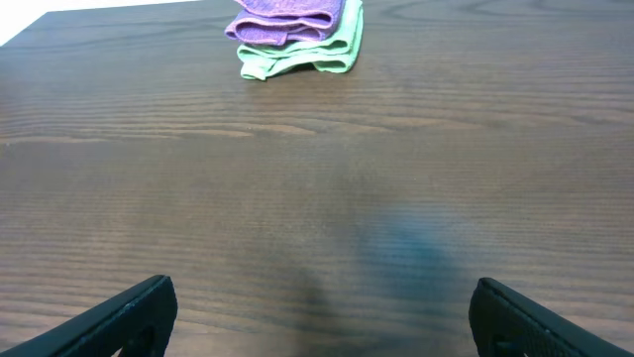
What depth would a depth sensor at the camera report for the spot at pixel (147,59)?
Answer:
435mm
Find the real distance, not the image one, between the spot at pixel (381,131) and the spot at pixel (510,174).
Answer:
114mm
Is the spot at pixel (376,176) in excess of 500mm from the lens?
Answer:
No
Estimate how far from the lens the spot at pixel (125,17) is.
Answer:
535mm
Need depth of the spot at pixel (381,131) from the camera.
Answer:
306mm
